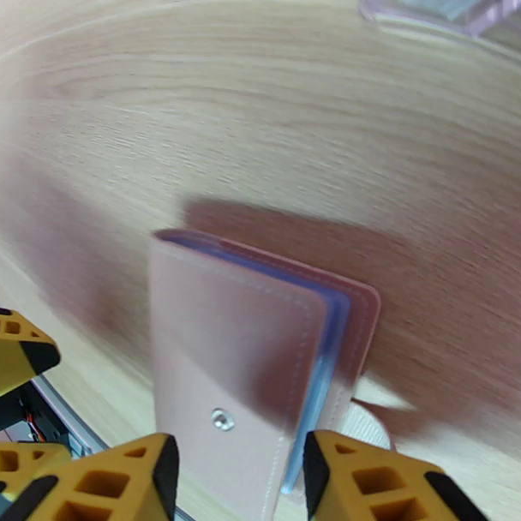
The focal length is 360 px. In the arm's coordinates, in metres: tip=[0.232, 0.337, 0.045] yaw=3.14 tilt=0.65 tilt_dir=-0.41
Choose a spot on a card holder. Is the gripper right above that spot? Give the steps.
Card holder: pixel (261, 335)
Going straight down, the gripper lands at: (267, 425)
Error right in the image ≈ -0.002 m
Error up in the image ≈ 0.029 m
Image right, in the arm's axes = (cos(yaw), sin(yaw)) = (cos(3.14), sin(3.14)) = (-1.000, 0.002)
Image up, in the arm's axes = (-sin(yaw), cos(yaw)) = (-0.002, -1.000)
Move = error right × image right + error up × image up = -0.002 × (-1.000, 0.002) + 0.029 × (-0.002, -1.000) = (0.002, -0.029) m
New position = tip + move = (0.232, 0.337) + (0.002, -0.029) = (0.234, 0.308) m
Distance to move = √(0.002² + (-0.029)²) = 0.029 m
Lined up (within 0.02 m)? 0.029 ≥ 0.02, so no
